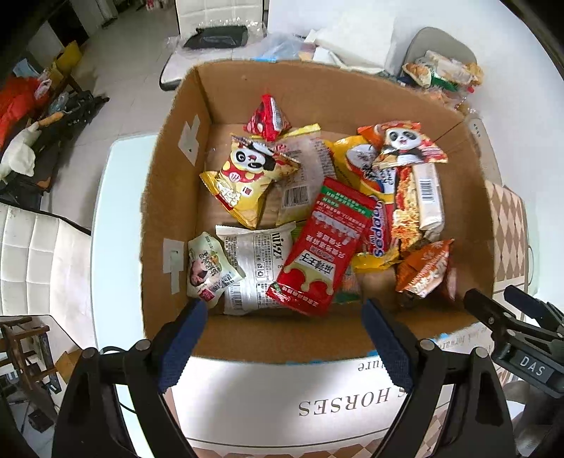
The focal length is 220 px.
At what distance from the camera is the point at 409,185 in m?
0.224

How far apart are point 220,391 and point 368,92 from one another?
0.392 m

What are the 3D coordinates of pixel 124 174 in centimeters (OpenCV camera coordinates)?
(-22.8, -9.2, 24.0)

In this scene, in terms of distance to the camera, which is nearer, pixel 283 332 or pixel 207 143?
pixel 283 332

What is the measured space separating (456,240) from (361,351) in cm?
20.4

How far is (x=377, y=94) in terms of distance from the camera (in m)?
0.181

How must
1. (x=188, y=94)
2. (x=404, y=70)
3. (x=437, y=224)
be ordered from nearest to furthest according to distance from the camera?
(x=188, y=94), (x=437, y=224), (x=404, y=70)

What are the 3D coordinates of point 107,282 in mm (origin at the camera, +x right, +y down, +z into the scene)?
(-244, 61, 222)

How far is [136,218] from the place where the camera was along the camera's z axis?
23.5 centimetres

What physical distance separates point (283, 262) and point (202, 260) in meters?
0.080

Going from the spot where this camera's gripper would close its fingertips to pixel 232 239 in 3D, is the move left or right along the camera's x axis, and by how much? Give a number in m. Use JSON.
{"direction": "left", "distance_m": 0.051}

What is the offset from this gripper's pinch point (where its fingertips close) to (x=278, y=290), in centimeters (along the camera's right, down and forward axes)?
(-0.5, 1.4, 7.0)

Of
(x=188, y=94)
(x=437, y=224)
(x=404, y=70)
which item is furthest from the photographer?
(x=404, y=70)

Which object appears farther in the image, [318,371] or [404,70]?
[404,70]

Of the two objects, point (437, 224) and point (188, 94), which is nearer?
point (188, 94)

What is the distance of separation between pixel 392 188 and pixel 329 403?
0.287 metres

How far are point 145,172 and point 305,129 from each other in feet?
0.719

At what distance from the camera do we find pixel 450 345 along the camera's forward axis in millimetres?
247

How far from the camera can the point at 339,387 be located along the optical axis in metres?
0.230

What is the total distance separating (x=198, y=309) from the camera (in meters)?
0.101

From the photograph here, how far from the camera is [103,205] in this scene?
0.762 ft

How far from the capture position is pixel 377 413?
8.94 inches

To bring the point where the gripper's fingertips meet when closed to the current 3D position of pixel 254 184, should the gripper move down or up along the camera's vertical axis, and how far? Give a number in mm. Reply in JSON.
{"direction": "up", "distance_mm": 88}

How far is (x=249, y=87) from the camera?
184 millimetres

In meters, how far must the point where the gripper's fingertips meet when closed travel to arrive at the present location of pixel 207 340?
0.074

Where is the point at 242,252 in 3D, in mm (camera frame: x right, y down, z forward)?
(-40, 13, 210)

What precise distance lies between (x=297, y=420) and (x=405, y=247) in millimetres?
270
